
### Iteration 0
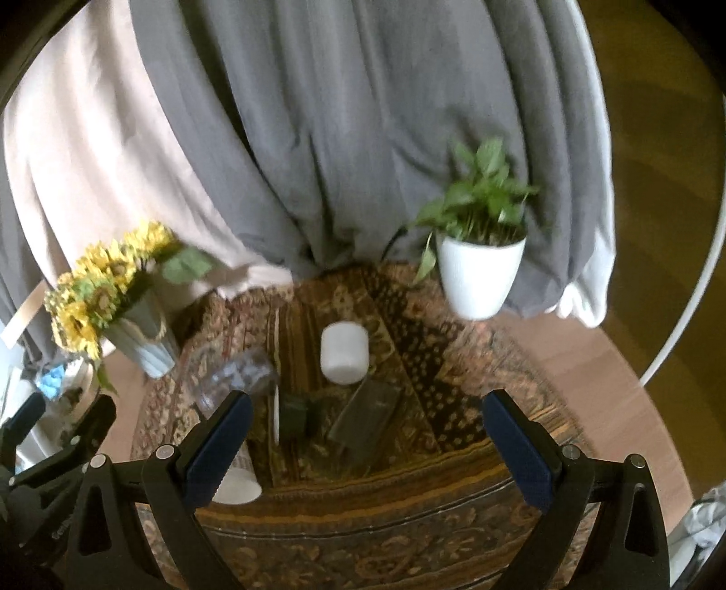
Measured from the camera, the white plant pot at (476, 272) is fifteen inches away.
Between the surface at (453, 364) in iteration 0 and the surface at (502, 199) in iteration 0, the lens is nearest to the surface at (502, 199) in iteration 0.

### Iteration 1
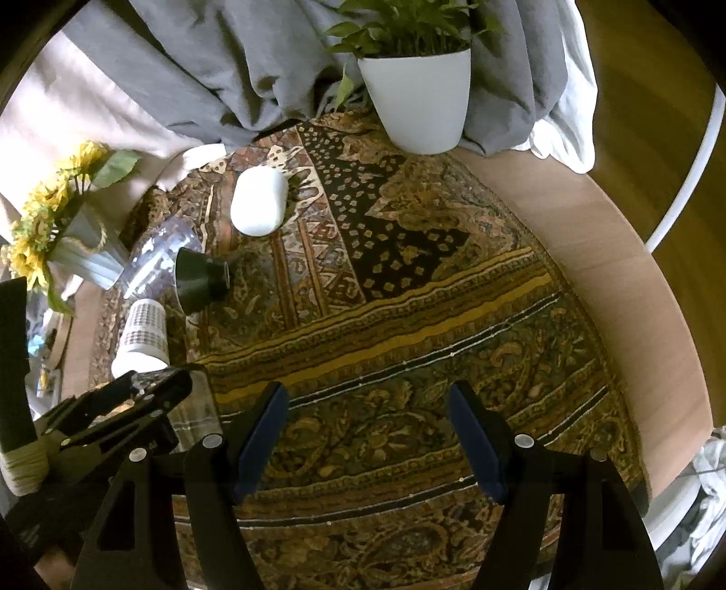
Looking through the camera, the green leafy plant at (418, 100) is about ten inches away.
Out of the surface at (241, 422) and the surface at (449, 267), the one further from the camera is the surface at (449, 267).
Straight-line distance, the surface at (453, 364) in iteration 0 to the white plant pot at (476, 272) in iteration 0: five inches.
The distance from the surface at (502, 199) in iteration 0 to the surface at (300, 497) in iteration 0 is seventeen inches.

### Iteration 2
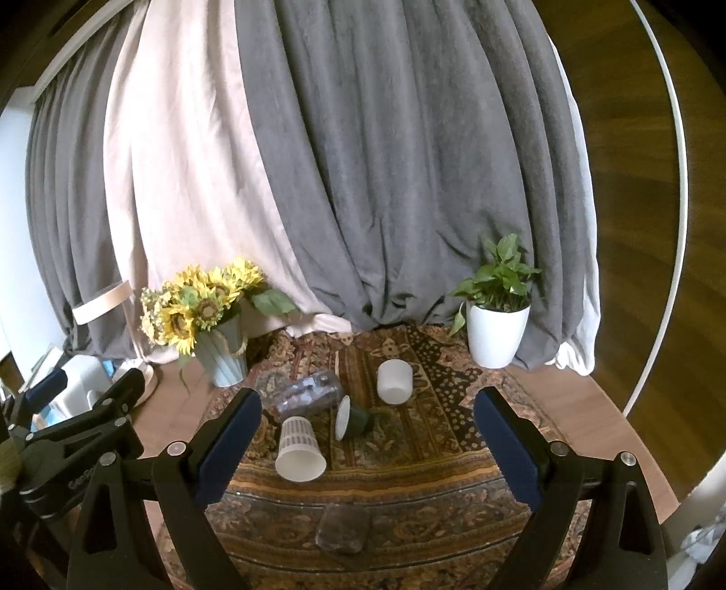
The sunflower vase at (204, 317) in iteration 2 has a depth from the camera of seventeen inches.
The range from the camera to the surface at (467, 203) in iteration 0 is twelve inches.
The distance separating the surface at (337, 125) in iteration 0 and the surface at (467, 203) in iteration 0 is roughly eight inches.
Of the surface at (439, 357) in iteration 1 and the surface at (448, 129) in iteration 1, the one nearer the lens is the surface at (439, 357) in iteration 1.
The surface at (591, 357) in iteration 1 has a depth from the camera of seven inches.
